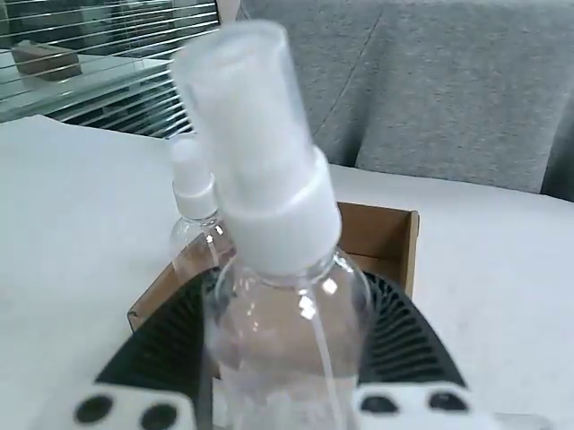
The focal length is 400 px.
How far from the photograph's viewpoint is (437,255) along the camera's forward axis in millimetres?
372

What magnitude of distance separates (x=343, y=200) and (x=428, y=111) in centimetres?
13.7

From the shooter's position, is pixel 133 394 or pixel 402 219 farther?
pixel 402 219

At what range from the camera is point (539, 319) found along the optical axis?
30.4 centimetres

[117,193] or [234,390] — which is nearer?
[234,390]

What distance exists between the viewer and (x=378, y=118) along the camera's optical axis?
19.13 inches

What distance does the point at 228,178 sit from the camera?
7.6 cm

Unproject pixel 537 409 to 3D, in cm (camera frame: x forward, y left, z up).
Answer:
(24.2, -14.6, -11.7)

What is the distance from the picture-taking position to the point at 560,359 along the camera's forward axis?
0.896 feet

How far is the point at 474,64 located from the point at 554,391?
30.0 cm

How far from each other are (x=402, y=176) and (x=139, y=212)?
0.32 metres

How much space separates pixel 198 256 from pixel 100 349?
0.11 meters

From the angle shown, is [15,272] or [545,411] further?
[15,272]

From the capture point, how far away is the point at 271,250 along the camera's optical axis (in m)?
0.08

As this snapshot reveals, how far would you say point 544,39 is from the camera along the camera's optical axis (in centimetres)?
36.6

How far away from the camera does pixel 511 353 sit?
278 millimetres

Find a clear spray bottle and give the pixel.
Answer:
(285, 350)

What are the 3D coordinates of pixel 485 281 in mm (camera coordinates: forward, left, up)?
(341, -160, -56)
